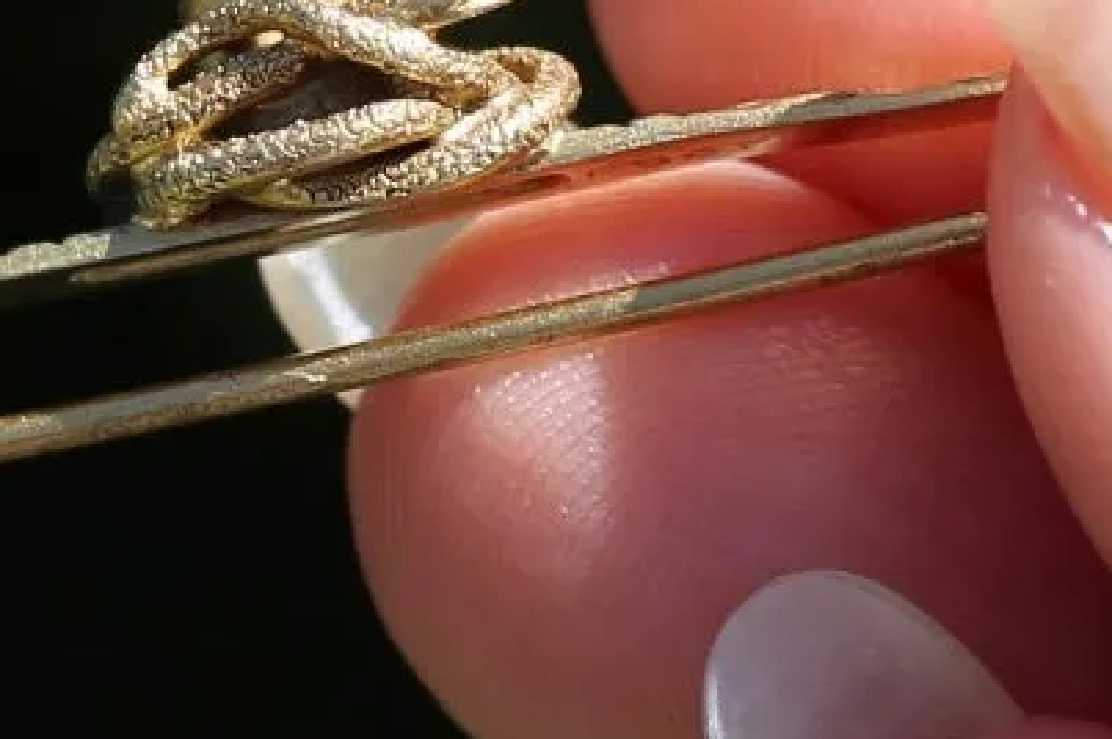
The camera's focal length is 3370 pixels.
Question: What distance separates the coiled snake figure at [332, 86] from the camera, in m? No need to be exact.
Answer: 0.08

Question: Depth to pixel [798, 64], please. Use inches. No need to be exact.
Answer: 4

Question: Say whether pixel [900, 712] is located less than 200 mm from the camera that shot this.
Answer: yes

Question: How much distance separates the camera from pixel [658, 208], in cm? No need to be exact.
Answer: 9

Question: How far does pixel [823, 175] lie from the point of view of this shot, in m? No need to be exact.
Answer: 0.09

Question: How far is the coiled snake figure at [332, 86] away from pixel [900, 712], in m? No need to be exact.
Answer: 0.02

